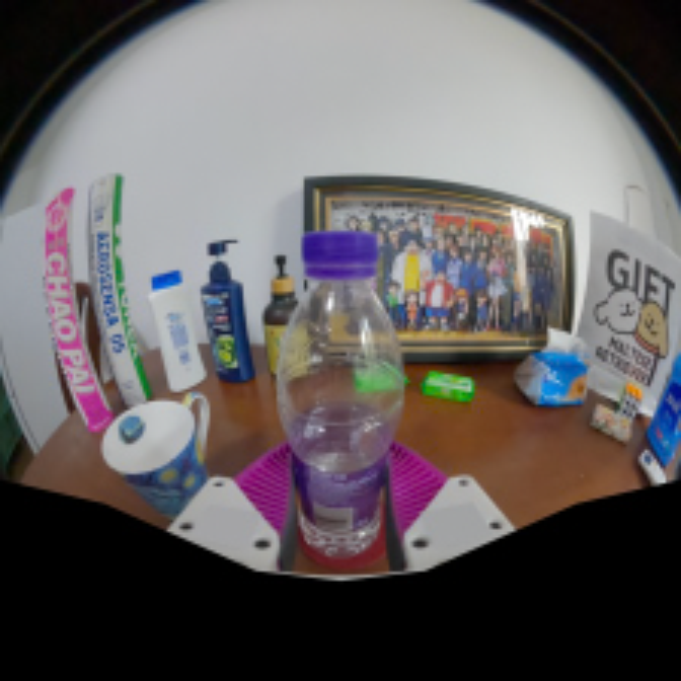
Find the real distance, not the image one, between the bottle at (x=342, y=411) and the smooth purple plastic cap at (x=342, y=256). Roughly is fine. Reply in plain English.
Approximately 5 centimetres.
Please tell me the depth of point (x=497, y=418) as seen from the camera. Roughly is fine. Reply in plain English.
It's about 33 centimetres away.
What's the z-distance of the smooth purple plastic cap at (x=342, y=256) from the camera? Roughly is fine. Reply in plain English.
The smooth purple plastic cap at (x=342, y=256) sits about 9 centimetres away.
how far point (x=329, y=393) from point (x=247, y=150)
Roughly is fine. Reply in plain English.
That's roughly 58 centimetres.
